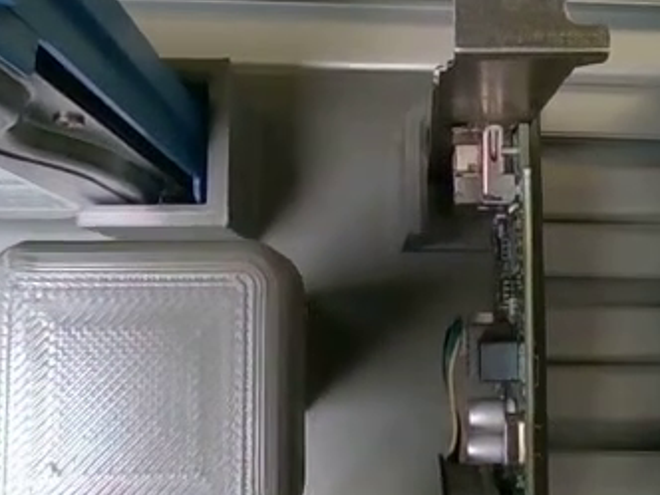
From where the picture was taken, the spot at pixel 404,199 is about 20.3 cm away.
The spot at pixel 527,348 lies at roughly 12.9 cm from the camera.
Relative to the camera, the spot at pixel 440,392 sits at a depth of 20.7 cm.
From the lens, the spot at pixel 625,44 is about 21.9 cm away.
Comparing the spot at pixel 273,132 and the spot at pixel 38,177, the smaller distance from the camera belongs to the spot at pixel 38,177.
